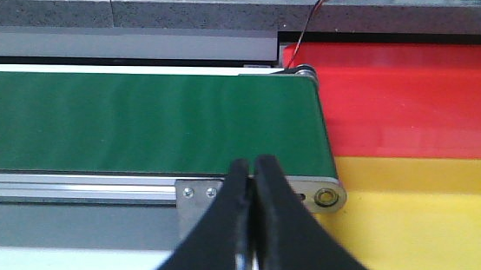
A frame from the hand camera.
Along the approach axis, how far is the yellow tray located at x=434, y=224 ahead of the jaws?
Around 17.5cm.
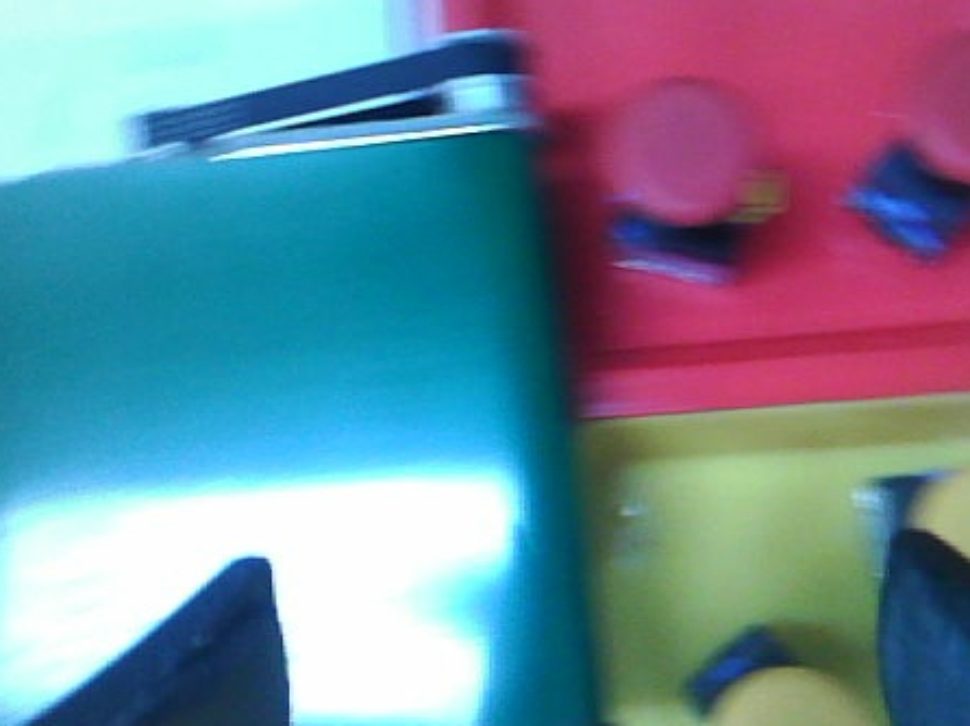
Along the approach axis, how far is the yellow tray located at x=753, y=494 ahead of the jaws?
Around 18.6cm.
